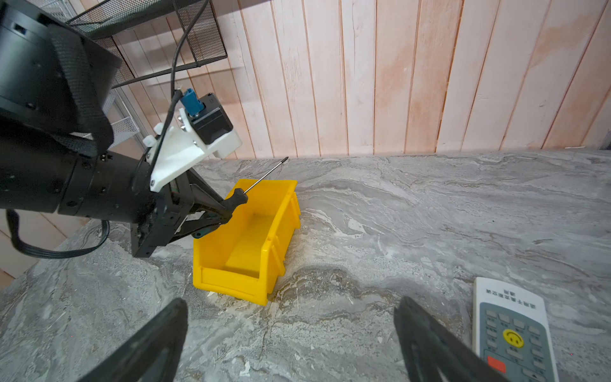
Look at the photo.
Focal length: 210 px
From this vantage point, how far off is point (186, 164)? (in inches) about 7.6 inches
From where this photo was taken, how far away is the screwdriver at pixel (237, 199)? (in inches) about 11.1 inches
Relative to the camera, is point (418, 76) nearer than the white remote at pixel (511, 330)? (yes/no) no
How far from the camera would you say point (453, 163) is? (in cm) about 43.7 centimetres
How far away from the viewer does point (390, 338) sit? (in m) about 0.238 metres
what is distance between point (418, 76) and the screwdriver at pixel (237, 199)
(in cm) about 44.0 centimetres
